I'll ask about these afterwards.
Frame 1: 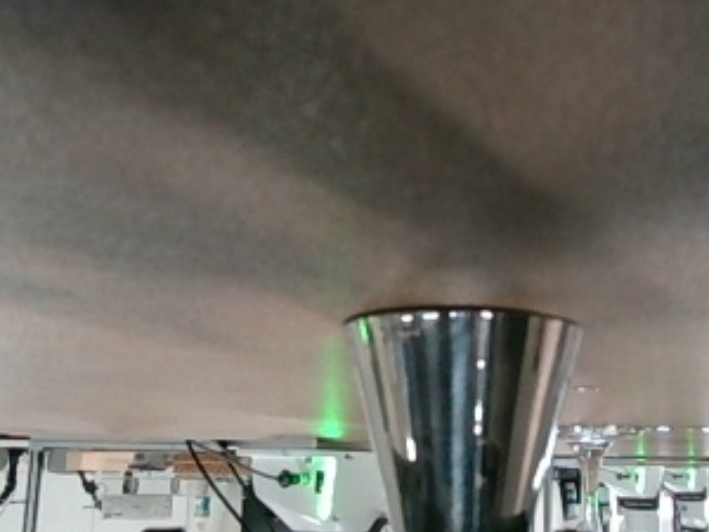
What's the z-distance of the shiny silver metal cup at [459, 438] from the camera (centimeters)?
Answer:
14.2 cm.
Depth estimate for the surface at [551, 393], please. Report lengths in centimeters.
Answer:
14.8 cm.
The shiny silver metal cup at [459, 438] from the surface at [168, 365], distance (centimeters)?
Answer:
11.3 cm.
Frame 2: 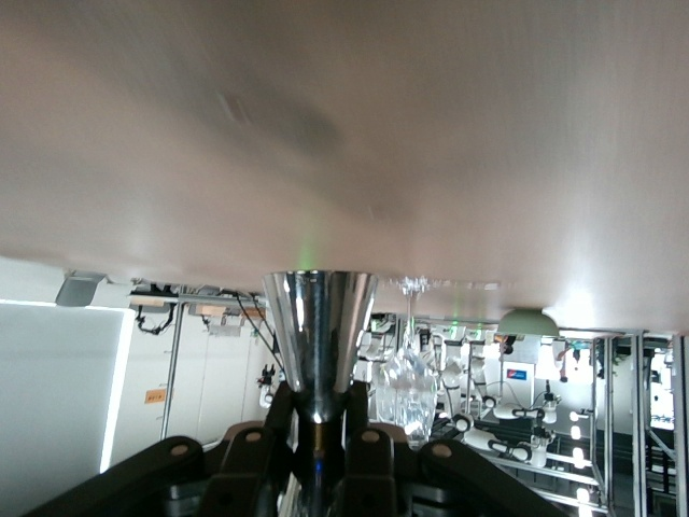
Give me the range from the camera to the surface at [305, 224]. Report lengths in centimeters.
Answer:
27.0 cm.
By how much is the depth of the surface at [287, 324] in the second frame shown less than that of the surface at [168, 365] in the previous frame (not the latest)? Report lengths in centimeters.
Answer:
10.2 cm.
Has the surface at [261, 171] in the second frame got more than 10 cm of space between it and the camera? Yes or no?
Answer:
Yes.
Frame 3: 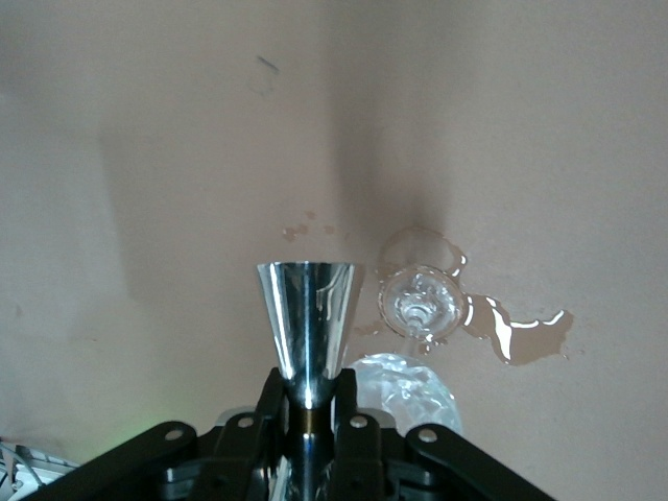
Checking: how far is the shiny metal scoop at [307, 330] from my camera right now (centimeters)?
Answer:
13.1 cm.
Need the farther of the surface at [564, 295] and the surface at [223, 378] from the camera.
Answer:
The surface at [223, 378].
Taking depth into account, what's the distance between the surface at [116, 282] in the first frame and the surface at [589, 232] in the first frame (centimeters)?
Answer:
6.6 cm.
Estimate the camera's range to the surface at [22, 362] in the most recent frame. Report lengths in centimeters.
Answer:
55.0 cm.
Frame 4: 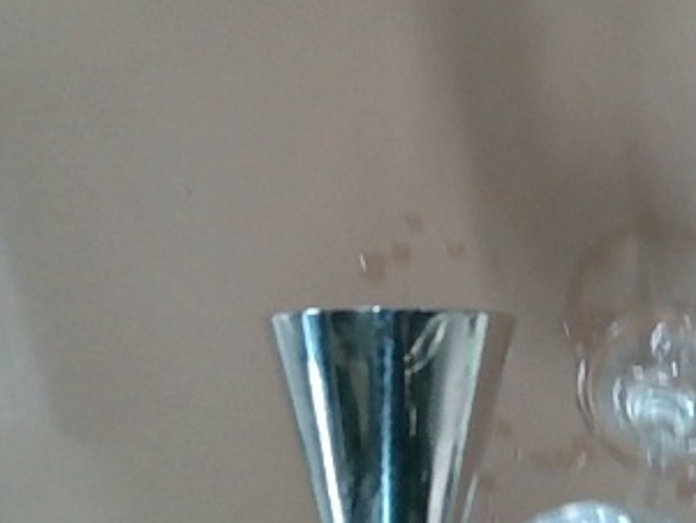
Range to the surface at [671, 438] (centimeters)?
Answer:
32.8 cm.
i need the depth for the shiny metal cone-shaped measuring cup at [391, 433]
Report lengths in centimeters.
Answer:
12.9 cm.
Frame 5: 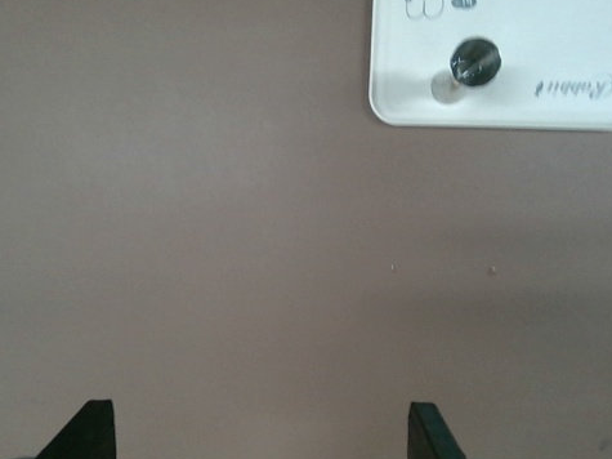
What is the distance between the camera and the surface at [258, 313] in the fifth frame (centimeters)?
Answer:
62.9 cm.
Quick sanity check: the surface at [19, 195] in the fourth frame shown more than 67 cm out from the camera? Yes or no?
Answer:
No.
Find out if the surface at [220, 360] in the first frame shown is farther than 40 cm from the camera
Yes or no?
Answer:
No.
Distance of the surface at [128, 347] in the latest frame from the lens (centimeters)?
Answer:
64.2 cm.
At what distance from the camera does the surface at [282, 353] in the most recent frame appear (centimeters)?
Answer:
63.2 cm.
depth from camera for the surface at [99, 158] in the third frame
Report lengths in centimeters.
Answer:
37.7 cm.
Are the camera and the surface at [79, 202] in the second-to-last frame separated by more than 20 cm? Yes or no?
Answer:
Yes.
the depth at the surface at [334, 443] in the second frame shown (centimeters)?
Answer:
13.2 cm.
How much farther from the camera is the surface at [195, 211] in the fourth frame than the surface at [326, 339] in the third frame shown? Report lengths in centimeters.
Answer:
25.5 cm.
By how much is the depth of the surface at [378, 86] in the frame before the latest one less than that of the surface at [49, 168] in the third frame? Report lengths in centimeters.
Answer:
7.2 cm.
